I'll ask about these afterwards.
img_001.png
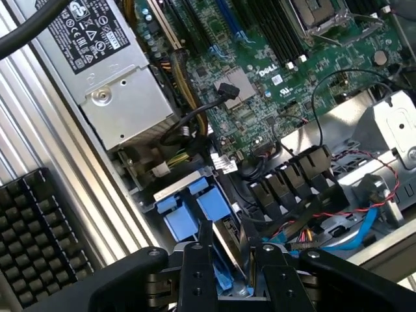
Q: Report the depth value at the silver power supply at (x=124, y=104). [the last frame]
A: 8.1 inches
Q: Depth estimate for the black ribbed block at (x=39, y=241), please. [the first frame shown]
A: 13.4 inches
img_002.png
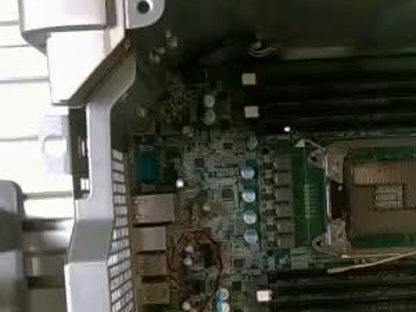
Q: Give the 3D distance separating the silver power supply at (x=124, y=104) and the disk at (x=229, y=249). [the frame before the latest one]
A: 6.1 inches
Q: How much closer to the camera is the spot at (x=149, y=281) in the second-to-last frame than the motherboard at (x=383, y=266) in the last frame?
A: 9.9 inches
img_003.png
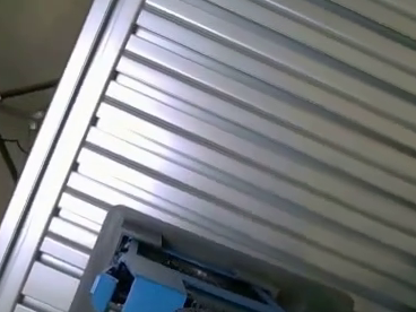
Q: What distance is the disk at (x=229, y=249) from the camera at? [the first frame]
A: 9.2 inches
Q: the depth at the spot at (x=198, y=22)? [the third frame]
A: 14.6 inches
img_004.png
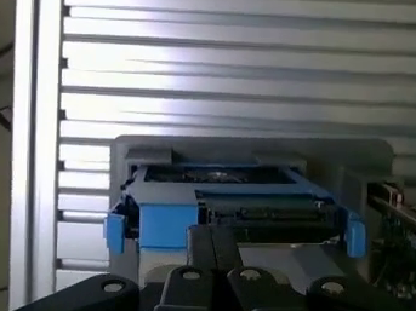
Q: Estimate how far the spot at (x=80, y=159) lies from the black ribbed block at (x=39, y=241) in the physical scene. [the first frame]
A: 4.8 inches
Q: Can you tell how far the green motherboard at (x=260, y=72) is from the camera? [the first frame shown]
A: 14.1 inches
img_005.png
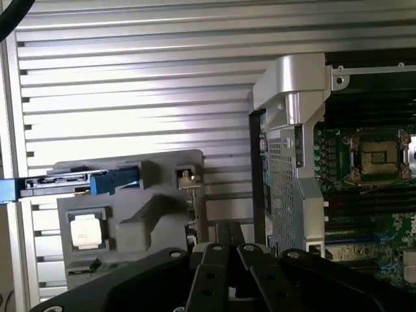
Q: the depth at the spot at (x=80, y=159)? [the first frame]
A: 14.6 inches
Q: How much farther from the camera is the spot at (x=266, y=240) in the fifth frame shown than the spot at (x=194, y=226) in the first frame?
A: 5.5 inches
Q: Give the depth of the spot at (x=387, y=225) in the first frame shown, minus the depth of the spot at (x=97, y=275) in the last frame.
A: -5.0 inches
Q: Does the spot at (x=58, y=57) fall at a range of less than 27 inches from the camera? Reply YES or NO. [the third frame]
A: NO
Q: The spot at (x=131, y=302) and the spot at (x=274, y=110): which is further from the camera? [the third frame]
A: the spot at (x=274, y=110)
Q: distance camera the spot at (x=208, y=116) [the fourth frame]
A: 14.7 inches
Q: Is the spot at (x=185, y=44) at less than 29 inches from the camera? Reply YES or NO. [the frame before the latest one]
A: YES
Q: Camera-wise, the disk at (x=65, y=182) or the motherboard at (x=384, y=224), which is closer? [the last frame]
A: the disk
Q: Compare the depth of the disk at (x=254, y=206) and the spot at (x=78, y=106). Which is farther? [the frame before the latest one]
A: the spot at (x=78, y=106)
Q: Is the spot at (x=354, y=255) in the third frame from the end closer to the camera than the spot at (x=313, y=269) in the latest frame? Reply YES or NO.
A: NO
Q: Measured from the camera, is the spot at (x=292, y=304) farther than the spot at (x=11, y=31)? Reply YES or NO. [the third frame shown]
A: NO
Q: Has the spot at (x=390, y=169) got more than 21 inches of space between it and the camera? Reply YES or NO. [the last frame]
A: NO
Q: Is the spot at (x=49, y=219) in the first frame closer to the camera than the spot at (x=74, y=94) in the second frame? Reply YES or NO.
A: NO
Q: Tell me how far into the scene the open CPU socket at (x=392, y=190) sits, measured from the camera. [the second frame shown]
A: 13.8 inches
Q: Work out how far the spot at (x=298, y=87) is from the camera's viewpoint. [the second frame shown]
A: 14.1 inches
